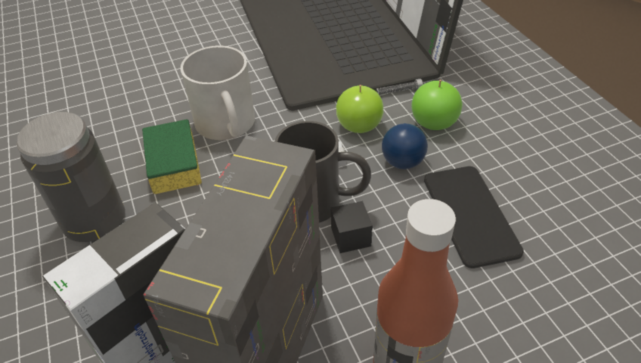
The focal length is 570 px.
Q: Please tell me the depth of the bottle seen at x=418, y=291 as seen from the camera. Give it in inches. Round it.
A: 15 inches.
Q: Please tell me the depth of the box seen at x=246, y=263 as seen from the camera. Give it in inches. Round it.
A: 14 inches.
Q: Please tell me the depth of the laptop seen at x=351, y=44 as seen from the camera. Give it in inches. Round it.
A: 35 inches.
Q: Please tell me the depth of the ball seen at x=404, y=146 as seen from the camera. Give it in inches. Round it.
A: 27 inches.
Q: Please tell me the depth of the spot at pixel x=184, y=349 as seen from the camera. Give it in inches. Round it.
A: 16 inches.
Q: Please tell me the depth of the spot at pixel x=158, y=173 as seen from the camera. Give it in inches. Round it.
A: 27 inches.
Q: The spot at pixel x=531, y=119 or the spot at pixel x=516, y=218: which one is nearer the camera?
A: The spot at pixel x=516, y=218.
